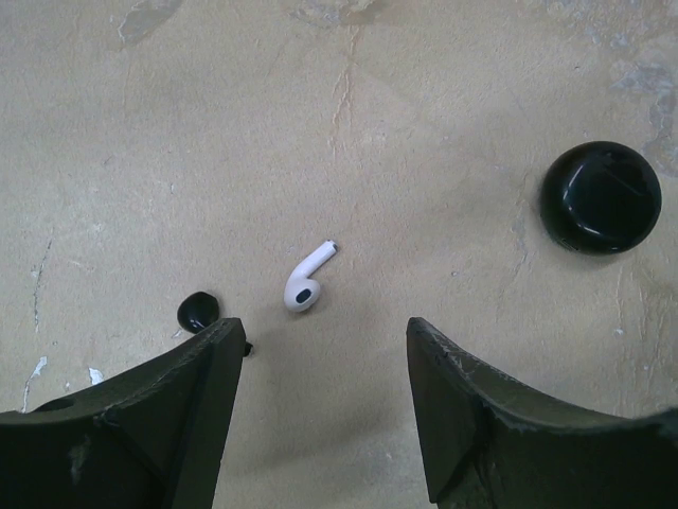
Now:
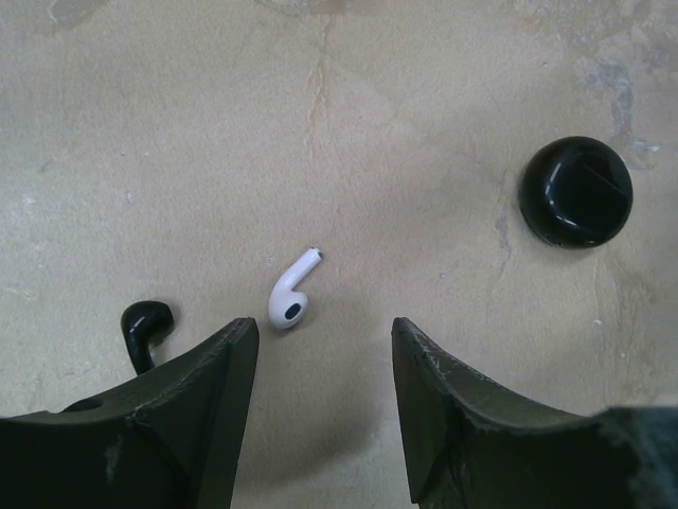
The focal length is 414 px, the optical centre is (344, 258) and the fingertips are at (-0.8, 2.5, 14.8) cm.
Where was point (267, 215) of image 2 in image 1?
[290, 209]
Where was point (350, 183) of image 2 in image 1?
[368, 182]
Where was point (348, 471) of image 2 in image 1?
[349, 448]
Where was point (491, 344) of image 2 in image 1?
[499, 343]
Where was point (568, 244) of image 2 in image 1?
[589, 250]
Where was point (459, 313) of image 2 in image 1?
[468, 311]
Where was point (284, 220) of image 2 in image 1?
[305, 214]
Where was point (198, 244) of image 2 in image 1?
[227, 232]
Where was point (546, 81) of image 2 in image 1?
[577, 85]
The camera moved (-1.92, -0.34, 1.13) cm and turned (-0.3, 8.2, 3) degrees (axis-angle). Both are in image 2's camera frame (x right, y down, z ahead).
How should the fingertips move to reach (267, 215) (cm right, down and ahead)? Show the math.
Same point in image 1: (290, 209)
Lens distortion: small
With the camera's turn undone = (290, 209) rotated by (0.3, -8.2, -3) degrees = (225, 210)
Shift in x = 225 − 267 = -42 px
Pixels from centre = 225 − 344 = -119 px
Depth = (focal length × move right − pixels from centre × move ahead) ÷ shift = (414 × (-1.92) − (-119) × 1.13) ÷ (-42) = (-794.88 − (-134.47)) ÷ (-42) = -660.41 ÷ (-42) = 15.7 cm
Right of the camera = (x − centre x) × depth ÷ focal length = (267 − 344) × 15.7 ÷ 414 = -2.9 cm
Down from the camera = (y − centre y) × depth ÷ focal length = (215 − 258) × 15.7 ÷ 414 = -1.6 cm
Offset = (right, down, depth) − fingertips = (-2.9, -1.6, 15.7) − (-0.8, 2.5, 14.8) = (-2.1, -4.1, 0.9) cm
Would the fingertips close on that exact spot? no
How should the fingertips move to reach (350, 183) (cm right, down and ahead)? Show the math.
Same point in image 1: (368, 182)
Lens distortion: small
With the camera's turn undone = (368, 182) rotated by (0.3, -8.2, -3) degrees = (305, 180)
Shift in x = 305 − 350 = -45 px
Pixels from centre = 305 − 344 = -39 px
Depth = (focal length × move right − pixels from centre × move ahead) ÷ shift = (414 × (-1.92) − (-39) × 1.13) ÷ (-45) = (-794.88 − (-44.07)) ÷ (-45) = -750.81 ÷ (-45) = 16.7 cm
Right of the camera = (x − centre x) × depth ÷ focal length = (350 − 344) × 16.7 ÷ 414 = 0.2 cm
Down from the camera = (y − centre y) × depth ÷ focal length = (183 − 258) × 16.7 ÷ 414 = -3.0 cm
Offset = (right, down, depth) − fingertips = (0.2, -3.0, 16.7) − (-0.8, 2.5, 14.8) = (1.0, -5.5, 1.9) cm
Would the fingertips close on that exact spot? no
